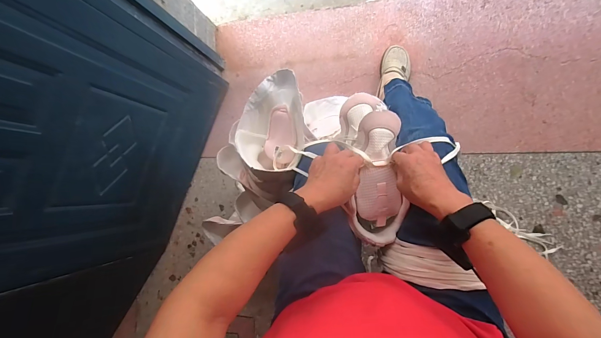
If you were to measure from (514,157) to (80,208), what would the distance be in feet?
3.849

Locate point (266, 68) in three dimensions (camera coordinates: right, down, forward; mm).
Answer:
(-122, -360, 1025)

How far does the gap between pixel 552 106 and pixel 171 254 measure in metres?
1.303

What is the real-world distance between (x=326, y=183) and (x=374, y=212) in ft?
0.493

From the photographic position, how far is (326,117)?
2.937ft

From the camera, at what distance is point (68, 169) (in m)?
0.634

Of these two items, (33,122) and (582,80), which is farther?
(582,80)

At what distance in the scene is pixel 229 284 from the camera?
308 mm

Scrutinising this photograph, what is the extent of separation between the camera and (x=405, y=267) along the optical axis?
458 millimetres

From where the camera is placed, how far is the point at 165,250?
1068 mm

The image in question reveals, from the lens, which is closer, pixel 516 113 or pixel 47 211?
pixel 47 211

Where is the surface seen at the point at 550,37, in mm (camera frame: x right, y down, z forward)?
(727, -383, 833)

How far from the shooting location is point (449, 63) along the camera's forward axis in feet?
2.871

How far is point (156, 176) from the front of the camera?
0.885m

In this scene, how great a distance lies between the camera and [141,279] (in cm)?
103.9

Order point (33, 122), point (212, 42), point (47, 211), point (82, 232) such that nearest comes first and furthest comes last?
point (33, 122), point (47, 211), point (82, 232), point (212, 42)

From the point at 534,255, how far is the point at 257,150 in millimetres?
489

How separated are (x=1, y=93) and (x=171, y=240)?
0.690 meters

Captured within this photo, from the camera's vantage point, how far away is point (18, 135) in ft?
1.730

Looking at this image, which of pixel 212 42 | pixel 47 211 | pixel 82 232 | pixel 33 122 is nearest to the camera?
pixel 33 122

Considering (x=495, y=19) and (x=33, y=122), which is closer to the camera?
(x=33, y=122)

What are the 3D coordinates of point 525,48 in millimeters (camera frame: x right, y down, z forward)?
(659, -354, 840)

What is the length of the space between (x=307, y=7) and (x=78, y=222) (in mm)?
997
